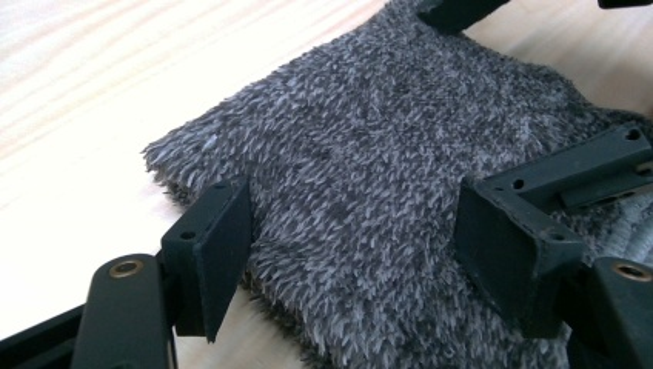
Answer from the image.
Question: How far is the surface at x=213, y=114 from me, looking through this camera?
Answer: 9.9 cm

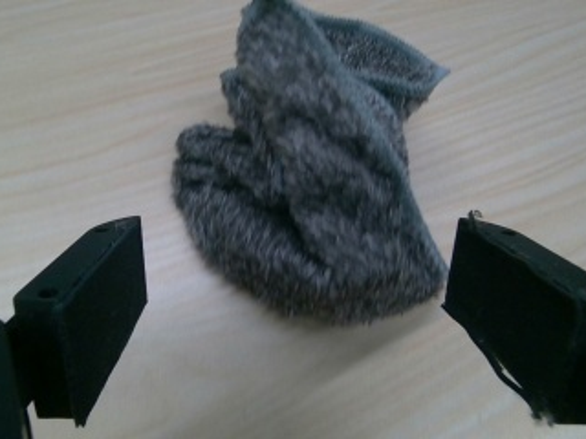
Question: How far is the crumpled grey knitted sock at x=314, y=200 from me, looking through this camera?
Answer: 14.1 cm

